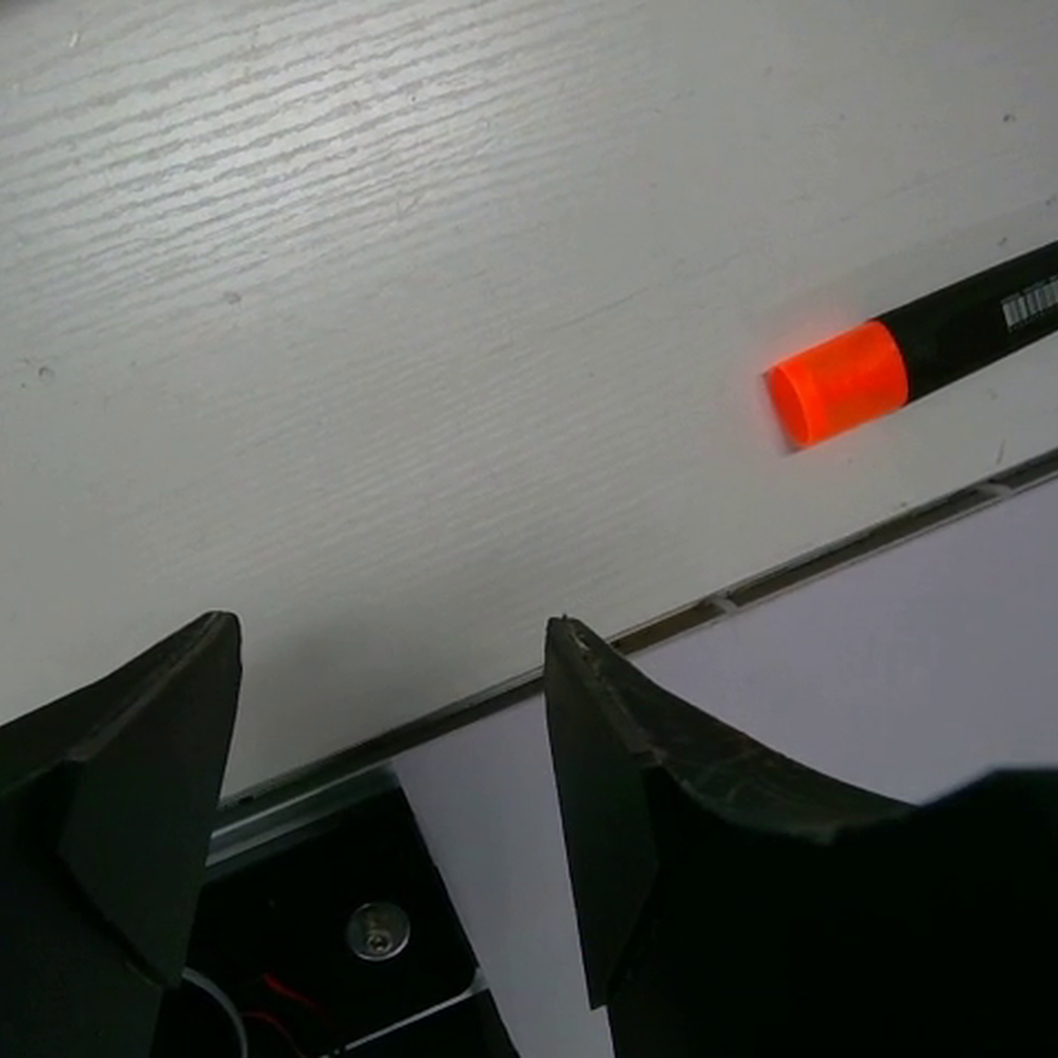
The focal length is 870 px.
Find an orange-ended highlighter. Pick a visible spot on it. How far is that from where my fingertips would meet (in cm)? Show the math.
Where the fingertips would meet: pixel (388, 635), depth ≈ 14.9 cm
Orange-ended highlighter: pixel (937, 340), depth ≈ 24.4 cm
Ahead = object depth - fingertip depth = 24.4 - 14.9 = 9.5 cm
Right of the fingertips ≈ 15.3 cm
Down from the fingertips ≈ -7.3 cm
Straight-line distance = sqrt(ahead^2 + right^2 + down^2) = sqrt(9.5^2 + 15.3^2 + (-7.3)^2) = 19.4 cm
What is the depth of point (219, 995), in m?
0.251
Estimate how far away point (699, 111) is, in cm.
24.1
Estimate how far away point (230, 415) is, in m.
0.241
